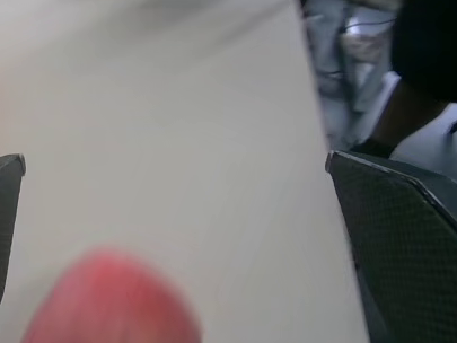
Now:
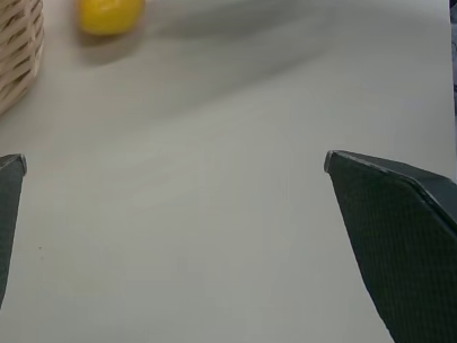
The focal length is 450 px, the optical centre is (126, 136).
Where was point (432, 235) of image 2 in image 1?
on the gripper
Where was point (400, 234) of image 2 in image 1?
on the gripper
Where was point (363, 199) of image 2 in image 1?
on the gripper
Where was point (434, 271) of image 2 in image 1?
on the gripper
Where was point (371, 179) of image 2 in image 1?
on the gripper
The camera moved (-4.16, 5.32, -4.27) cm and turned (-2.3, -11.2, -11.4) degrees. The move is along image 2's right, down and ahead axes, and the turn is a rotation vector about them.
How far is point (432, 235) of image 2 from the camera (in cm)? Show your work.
Same point in image 1: it moves with the camera, so can't triangulate
Depth ~ 6.7 cm
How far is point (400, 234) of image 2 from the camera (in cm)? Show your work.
Same point in image 1: it moves with the camera, so can't triangulate
Depth ~ 7.5 cm
